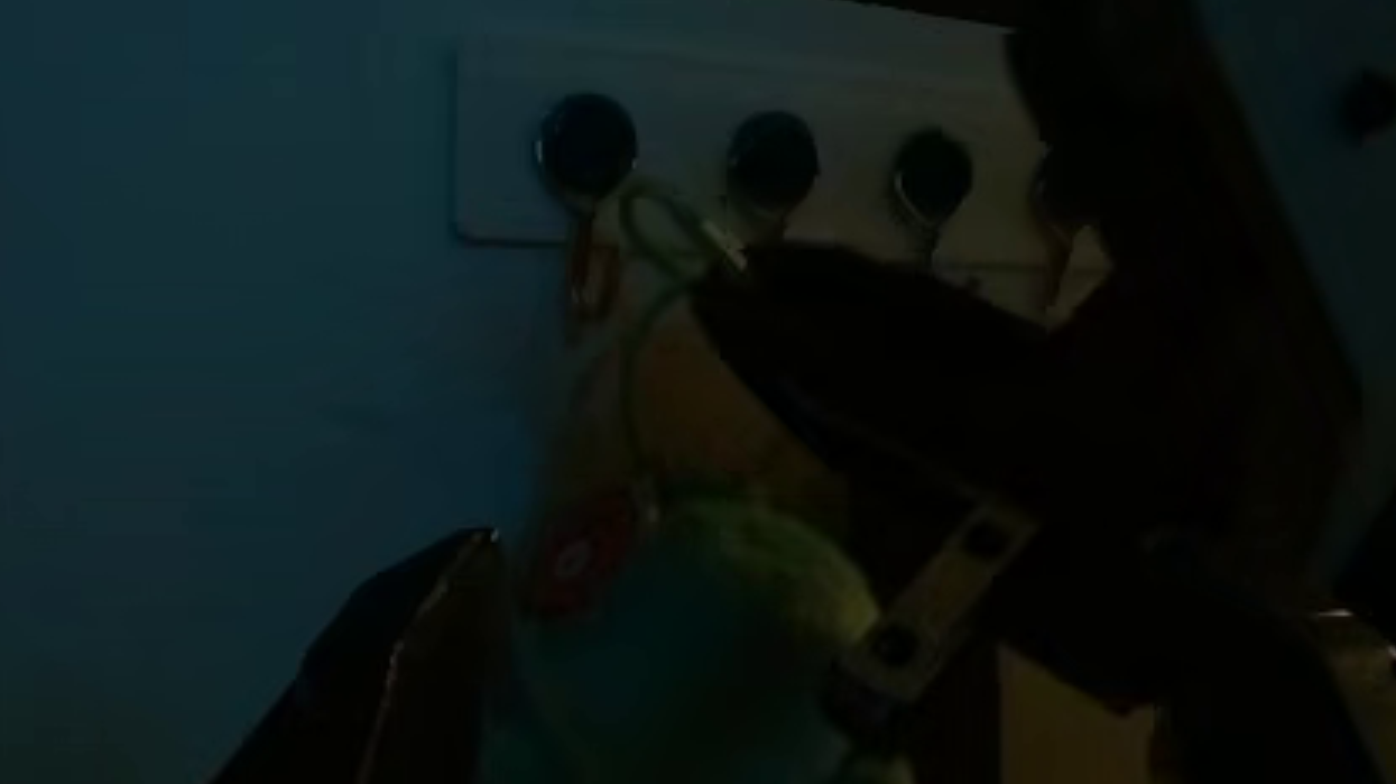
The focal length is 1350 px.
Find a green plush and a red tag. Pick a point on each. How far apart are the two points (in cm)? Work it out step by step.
Green plush: at (671, 782), depth ≈ 22.7 cm
Red tag: at (586, 543), depth ≈ 23.8 cm
Offset in the image plane ≈ 4.2 cm
Depth offset = 23.8 - 22.7 = 1.1 cm
Distance = √(offset in the image plane² + depth offset²) = √(4.2² + 1.1²) = 4.3 cm
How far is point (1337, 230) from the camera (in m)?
0.128
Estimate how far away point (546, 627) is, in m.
0.236
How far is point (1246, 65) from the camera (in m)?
0.122
